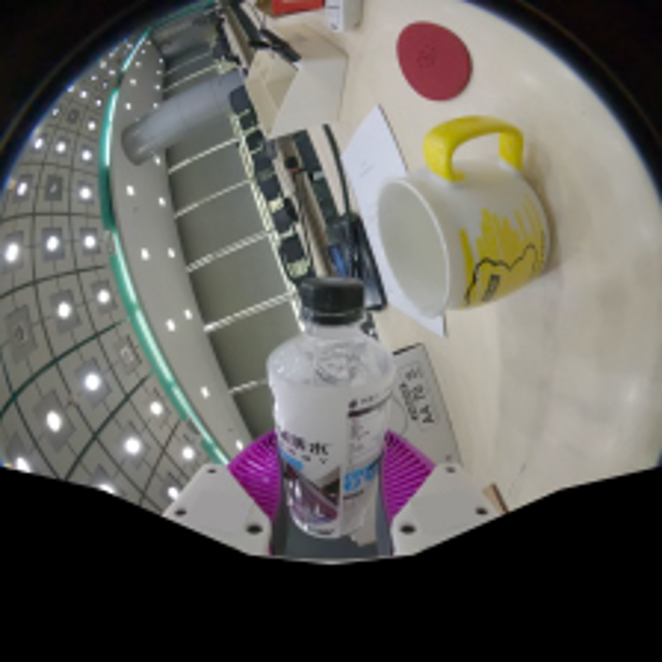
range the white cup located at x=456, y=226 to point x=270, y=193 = 494 cm
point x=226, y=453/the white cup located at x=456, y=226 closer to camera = the white cup located at x=456, y=226
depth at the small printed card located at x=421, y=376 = 38 cm
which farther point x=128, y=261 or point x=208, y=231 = point x=208, y=231
